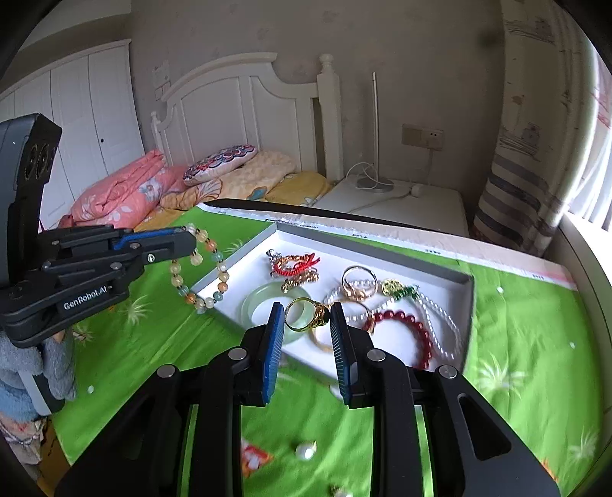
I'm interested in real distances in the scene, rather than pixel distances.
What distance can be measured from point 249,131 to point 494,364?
1.296m

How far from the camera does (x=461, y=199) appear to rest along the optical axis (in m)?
0.773

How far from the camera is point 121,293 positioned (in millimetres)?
92

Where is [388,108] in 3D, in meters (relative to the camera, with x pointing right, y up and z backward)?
(0.323, 0.582, -0.776)

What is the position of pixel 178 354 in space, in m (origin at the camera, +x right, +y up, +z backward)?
(-0.143, -0.113, -0.214)

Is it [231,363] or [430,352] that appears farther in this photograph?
[430,352]

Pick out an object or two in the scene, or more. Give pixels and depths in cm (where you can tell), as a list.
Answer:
- white wardrobe (77, 115)
- pearl strand (440, 317)
- jade bangle (260, 306)
- green cartoon-print cloth (528, 344)
- gold ring (306, 314)
- loose pearl earring (305, 450): 13.0 cm

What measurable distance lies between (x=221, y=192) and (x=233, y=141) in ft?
1.768

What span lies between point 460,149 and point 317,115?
2.058ft

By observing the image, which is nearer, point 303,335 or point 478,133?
point 303,335

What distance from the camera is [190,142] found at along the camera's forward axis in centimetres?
133.1

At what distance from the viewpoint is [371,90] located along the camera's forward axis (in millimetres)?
760

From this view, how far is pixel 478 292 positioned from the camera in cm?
24.1

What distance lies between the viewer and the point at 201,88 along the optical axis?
1039 mm

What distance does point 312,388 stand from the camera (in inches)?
7.22

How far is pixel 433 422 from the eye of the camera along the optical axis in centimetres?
5.0

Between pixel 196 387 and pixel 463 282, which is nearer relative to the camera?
pixel 196 387
